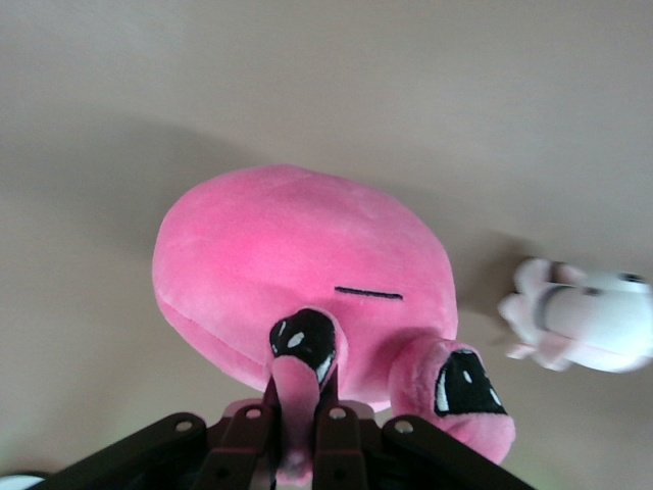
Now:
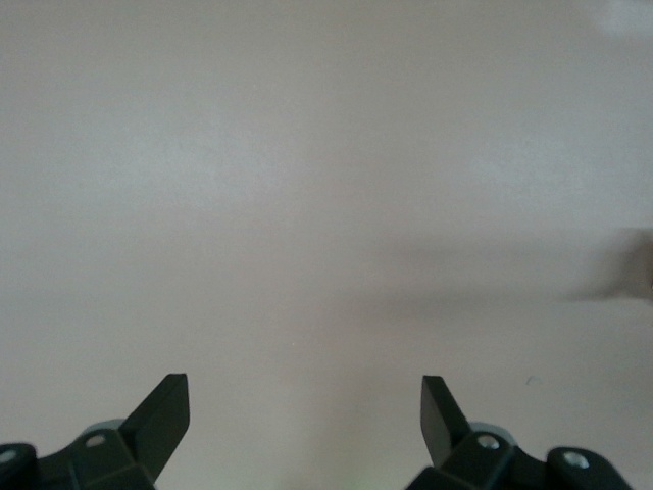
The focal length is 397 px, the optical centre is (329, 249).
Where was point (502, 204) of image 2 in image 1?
[354, 161]
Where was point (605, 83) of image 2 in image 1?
[537, 28]
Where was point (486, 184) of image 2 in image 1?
[338, 127]
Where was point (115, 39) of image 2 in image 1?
out of view
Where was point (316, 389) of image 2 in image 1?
[58, 343]
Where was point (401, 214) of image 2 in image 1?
[207, 138]
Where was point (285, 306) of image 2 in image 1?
[12, 229]
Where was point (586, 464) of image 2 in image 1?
on the gripper
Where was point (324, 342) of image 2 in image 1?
[73, 288]
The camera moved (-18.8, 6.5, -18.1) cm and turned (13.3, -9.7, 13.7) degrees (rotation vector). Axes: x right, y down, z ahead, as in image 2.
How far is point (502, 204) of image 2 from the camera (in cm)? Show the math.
In image 1: (354, 161)
Lens distortion: small
Corrected for the turn = (354, 161) rotated by (-13.3, 9.7, -13.7) degrees = (410, 242)
Shift in x = 410 - 502 = -92 px
Pixels from centre = 410 - 329 = 81 px
Depth = (focal length * move right - pixels from centre * move ahead) / shift = (397 * (-18.8) - 81 * (-18.1)) / (-92) = (-7463.6 - (-1466.1)) / (-92) = -5997.5 / (-92) = 65.2 cm
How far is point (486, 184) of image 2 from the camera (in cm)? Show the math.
In image 1: (338, 127)
Lens distortion: small
Corrected for the turn = (338, 127) rotated by (-13.3, 9.7, -13.7) degrees = (386, 215)
Shift in x = 386 - 486 = -100 px
Pixels from centre = 386 - 329 = 57 px
Depth = (focal length * move right - pixels from centre * move ahead) / shift = (397 * (-18.8) - 57 * (-18.1)) / (-100) = (-7463.6 - (-1031.7)) / (-100) = -6431.9 / (-100) = 64.3 cm
